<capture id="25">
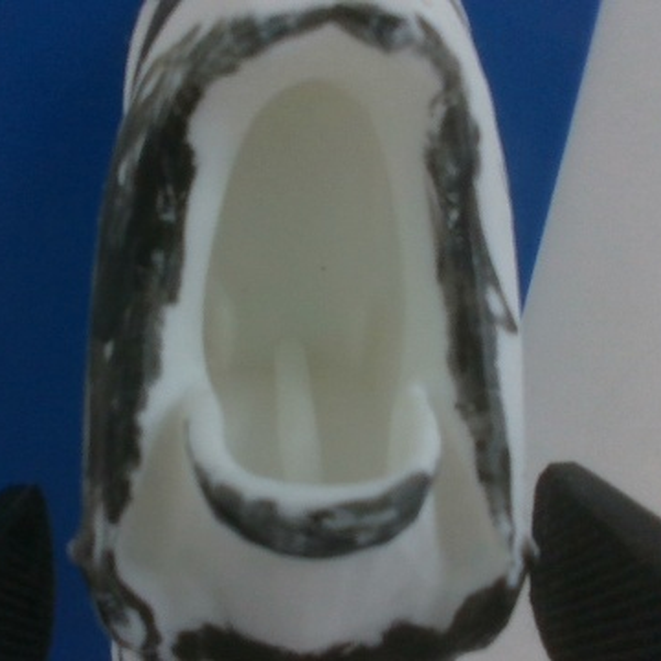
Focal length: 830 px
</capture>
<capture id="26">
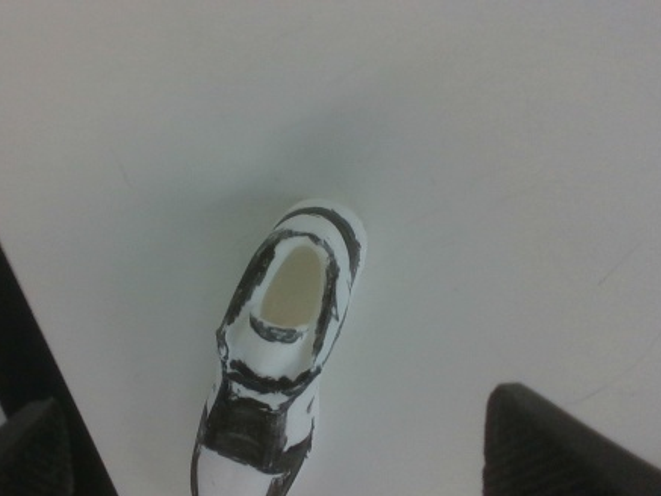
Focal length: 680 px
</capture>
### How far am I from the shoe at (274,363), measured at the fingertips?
~151 millimeters

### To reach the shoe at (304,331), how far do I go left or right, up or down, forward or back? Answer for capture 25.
Left by 1 millimeter / up by 34 millimeters / back by 7 millimeters

